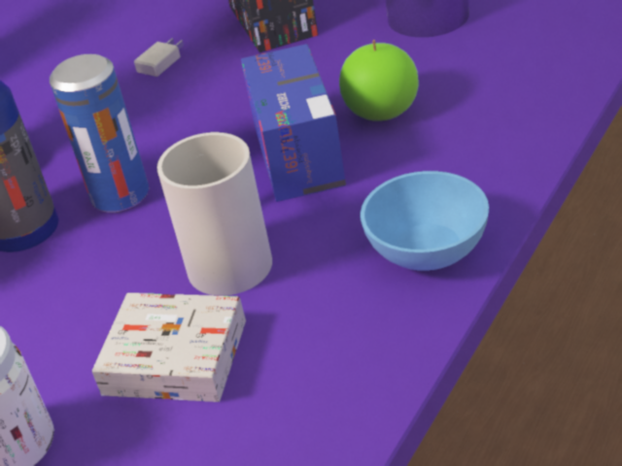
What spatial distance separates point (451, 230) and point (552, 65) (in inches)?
10.26

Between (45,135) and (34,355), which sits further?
(45,135)

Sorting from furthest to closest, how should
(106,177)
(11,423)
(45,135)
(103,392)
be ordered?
(45,135) > (106,177) > (103,392) > (11,423)

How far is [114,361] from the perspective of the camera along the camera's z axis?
76.8 centimetres

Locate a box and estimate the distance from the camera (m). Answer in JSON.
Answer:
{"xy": [170, 347], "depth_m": 0.771}

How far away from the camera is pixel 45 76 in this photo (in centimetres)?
115.0

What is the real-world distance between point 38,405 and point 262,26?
0.520 m

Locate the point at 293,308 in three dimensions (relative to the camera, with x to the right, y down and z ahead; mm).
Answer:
(-13, 58, 824)

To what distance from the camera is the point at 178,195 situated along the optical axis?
2.585 feet

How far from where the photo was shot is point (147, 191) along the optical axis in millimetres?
955

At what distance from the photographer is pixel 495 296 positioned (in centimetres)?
81.4

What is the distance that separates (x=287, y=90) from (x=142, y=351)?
0.898 ft

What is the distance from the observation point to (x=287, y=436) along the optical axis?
72.9 centimetres

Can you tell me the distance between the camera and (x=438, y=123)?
0.983m

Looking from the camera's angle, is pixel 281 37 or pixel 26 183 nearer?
pixel 26 183

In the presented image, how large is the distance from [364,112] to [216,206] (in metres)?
0.236

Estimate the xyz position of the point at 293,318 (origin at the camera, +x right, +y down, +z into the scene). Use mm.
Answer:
(-14, 65, 815)

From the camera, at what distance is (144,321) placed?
0.795 meters
